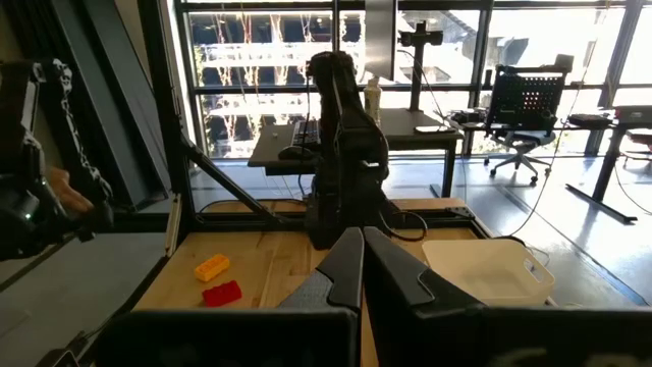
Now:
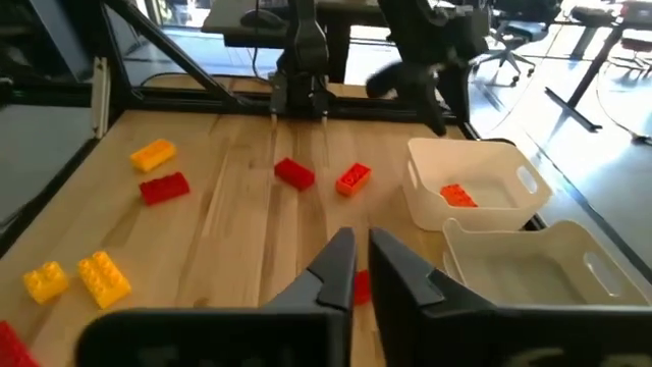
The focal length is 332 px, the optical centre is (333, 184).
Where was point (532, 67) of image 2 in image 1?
[548, 167]
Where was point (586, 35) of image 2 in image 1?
[593, 134]
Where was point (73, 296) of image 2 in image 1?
out of view
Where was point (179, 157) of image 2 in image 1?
[233, 268]
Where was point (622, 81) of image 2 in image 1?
[646, 172]
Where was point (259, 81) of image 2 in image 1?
[295, 202]
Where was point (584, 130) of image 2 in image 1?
[618, 223]
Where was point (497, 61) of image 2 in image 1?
[512, 164]
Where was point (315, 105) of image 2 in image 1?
[341, 219]
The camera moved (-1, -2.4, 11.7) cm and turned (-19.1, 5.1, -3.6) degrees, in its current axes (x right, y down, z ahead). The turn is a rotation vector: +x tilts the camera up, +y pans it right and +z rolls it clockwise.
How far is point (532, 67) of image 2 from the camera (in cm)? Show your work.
Match in image 1: (548, 167)
Lens distortion: small
With the camera's turn undone = (548, 167) rotated by (19.1, -5.1, 3.6) degrees = (525, 67)
Parallax in x = 525 − 532 = -7 px, too small to triangulate
Depth ≈ 338.0 cm
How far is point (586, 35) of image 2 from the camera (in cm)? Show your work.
Match in image 1: (593, 134)
Lens distortion: small
With the camera's turn undone = (593, 134) rotated by (19.1, -5.1, 3.6) degrees = (577, 35)
Parallax in x = 577 − 586 = -9 px, too small to triangulate
Depth ≈ 352.2 cm
